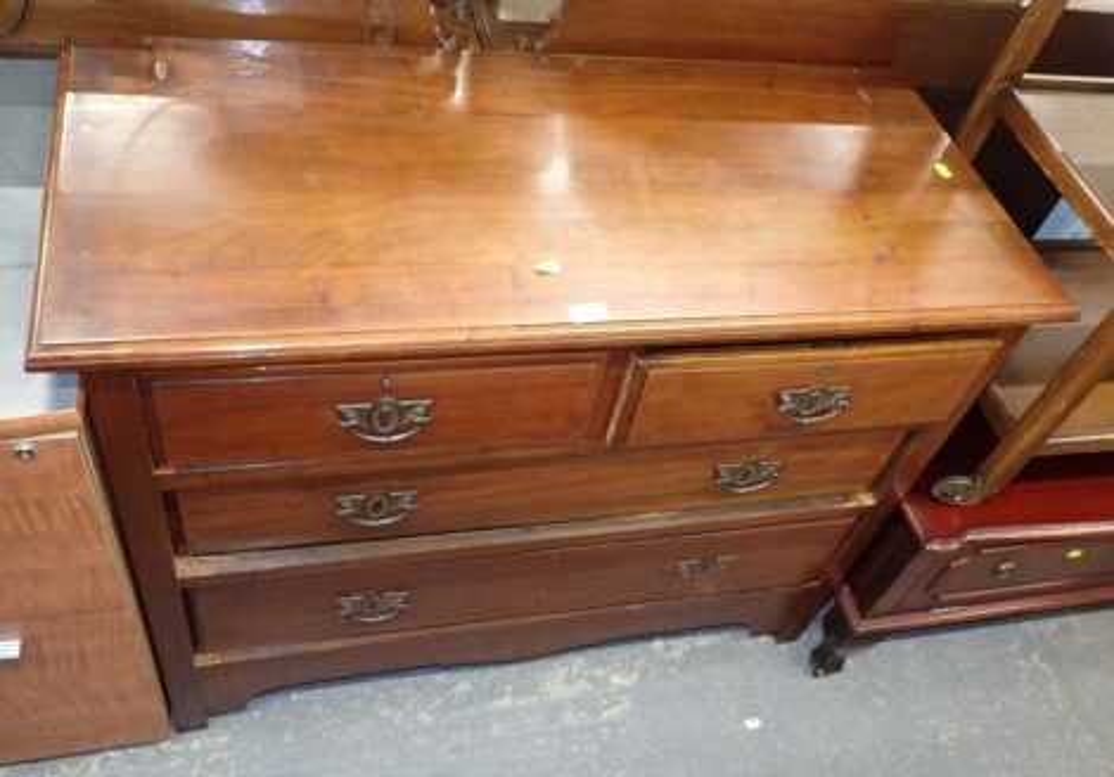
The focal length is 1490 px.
- the long drawer at (x=532, y=496) observed depth: 1.87m
- dist the brass drop handle at (x=385, y=418) to the long drawer at (x=532, y=496): 0.29m
- estimated depth of the brass drop handle at (x=385, y=418): 1.64m
- distance from the surface at (x=484, y=247) to the surface at (x=8, y=261): 0.57m
- lens-to-surface at (x=8, y=261) distance: 1.74m
- closer to viewer the surface at (x=484, y=247) vs the surface at (x=1110, y=503): The surface at (x=484, y=247)
- depth at the surface at (x=95, y=325): 1.48m
